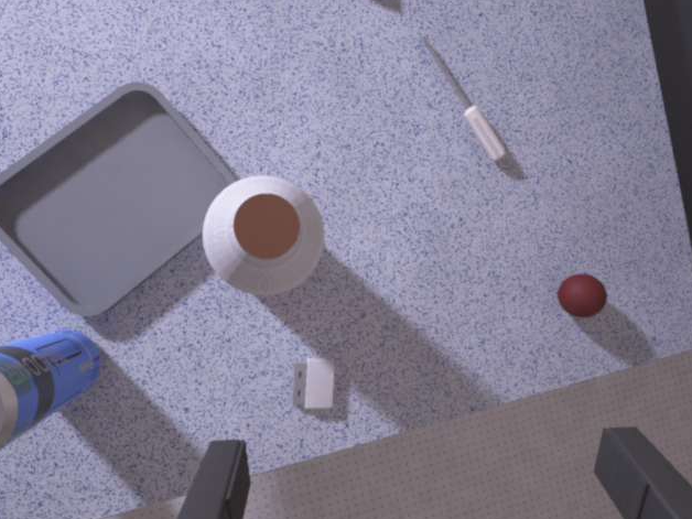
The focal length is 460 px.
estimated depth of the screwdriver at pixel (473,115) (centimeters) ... 41.0
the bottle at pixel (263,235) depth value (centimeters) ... 21.1
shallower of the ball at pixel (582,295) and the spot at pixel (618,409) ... ball at pixel (582,295)
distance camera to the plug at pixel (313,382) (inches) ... 15.0
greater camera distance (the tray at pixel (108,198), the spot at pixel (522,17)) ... spot at pixel (522,17)
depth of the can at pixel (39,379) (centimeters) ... 25.9
